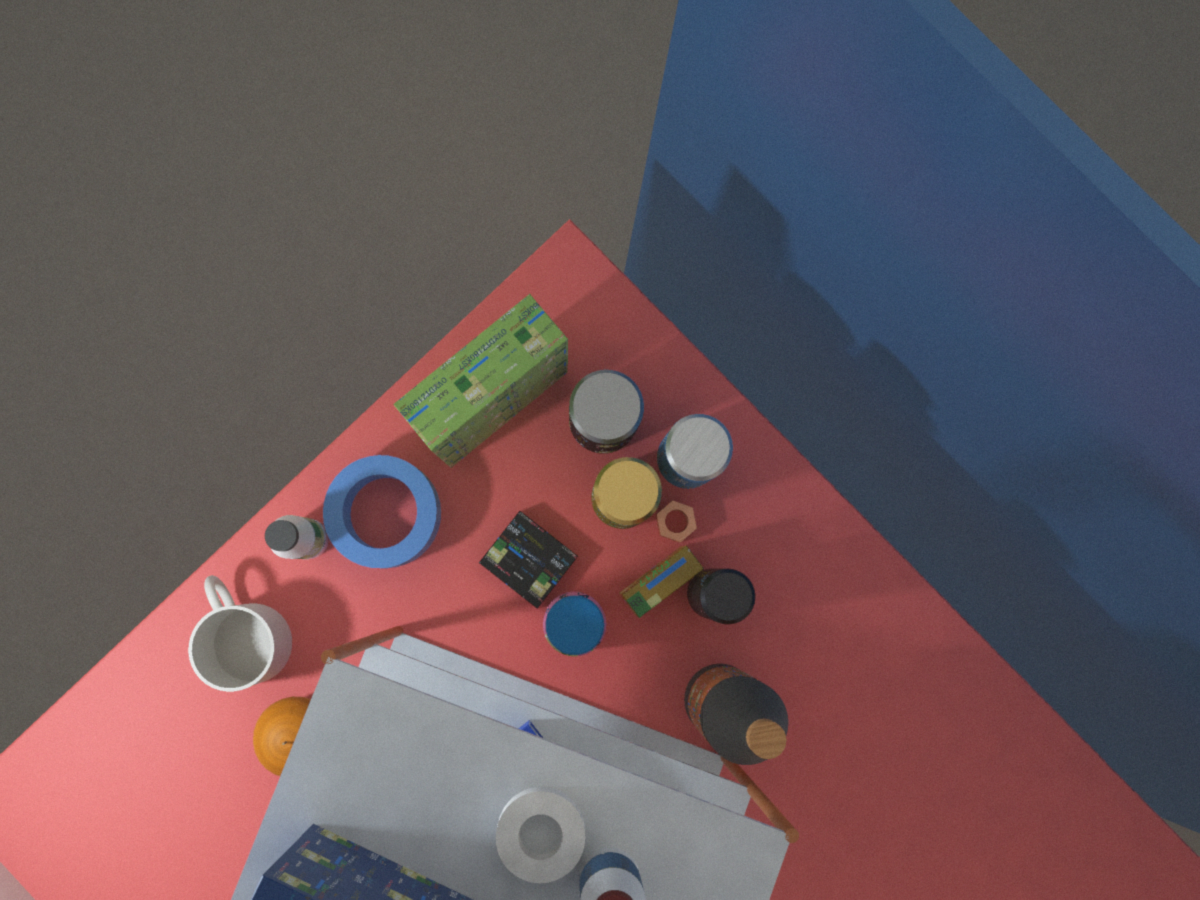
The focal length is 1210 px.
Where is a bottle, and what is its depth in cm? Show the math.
Pixel: (737, 714)
Opposite edges: (708, 742), (766, 685)
Size in pixels = sqrt((766 - 708)^2 + (742 - 685)^2) = 81 px
True size: about 7.2 cm
Depth = focal length * true size / size in pixels = 1210 * 7.2 / 81 = 107.6 cm
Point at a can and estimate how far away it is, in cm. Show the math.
Pixel: (694, 451)
Opposite edges: (671, 428), (717, 474)
Size in pixels = sqrt((717 - 671)^2 + (474 - 428)^2) = 65 px
True size: about 6.4 cm
Depth = focal length * true size / size in pixels = 1210 * 6.4 / 65 = 119.1 cm
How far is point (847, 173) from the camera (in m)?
1.033
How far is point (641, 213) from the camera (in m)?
1.634
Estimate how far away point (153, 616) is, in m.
1.267
